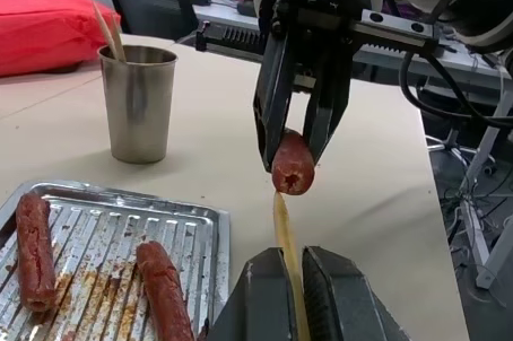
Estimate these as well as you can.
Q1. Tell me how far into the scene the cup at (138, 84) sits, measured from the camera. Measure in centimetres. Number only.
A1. 35.9

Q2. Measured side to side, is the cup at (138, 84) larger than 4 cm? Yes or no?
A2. Yes

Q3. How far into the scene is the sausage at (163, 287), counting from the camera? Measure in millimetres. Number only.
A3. 236

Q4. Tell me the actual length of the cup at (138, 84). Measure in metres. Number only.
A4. 0.104

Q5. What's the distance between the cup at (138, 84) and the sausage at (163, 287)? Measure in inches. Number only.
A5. 7.9

